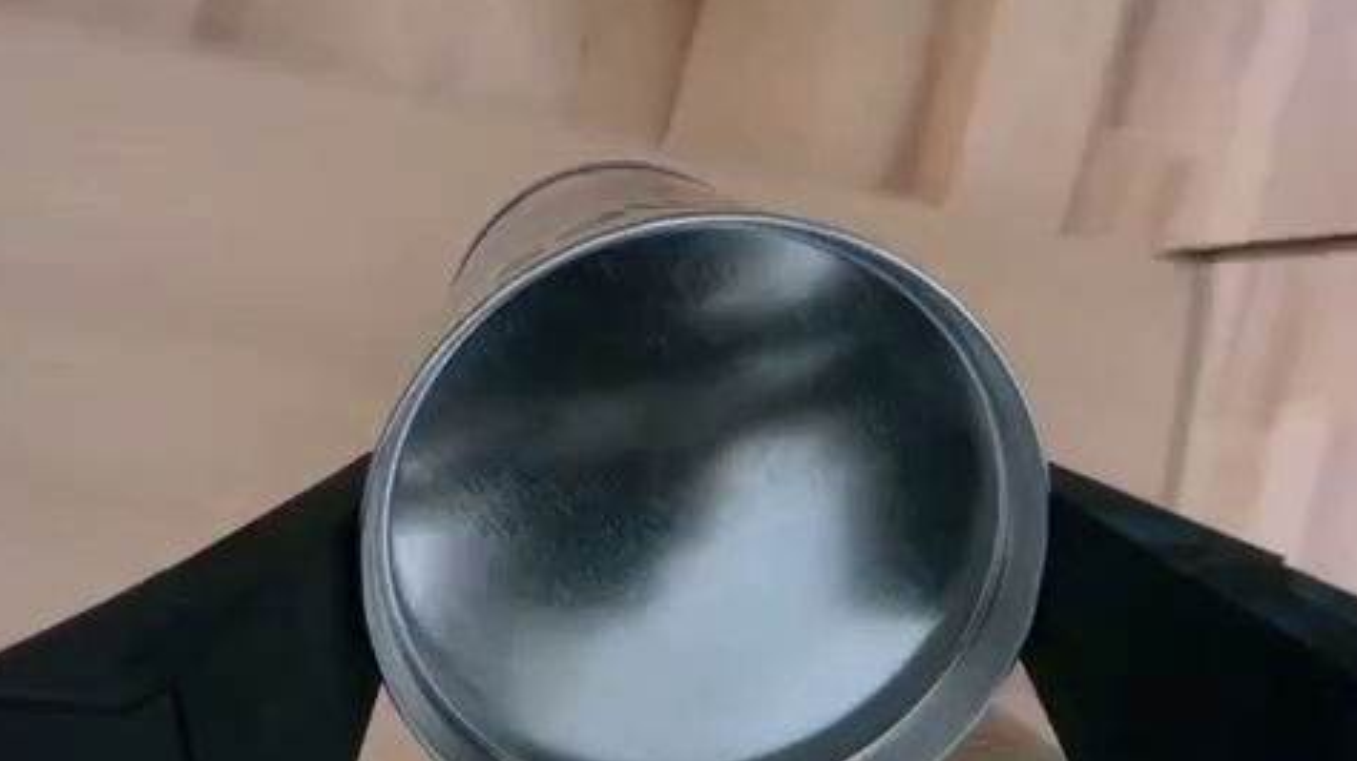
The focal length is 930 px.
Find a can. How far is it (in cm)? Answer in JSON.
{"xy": [711, 490], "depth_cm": 9.9}
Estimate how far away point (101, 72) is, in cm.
21.5
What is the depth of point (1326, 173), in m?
0.310
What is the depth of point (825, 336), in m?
0.096
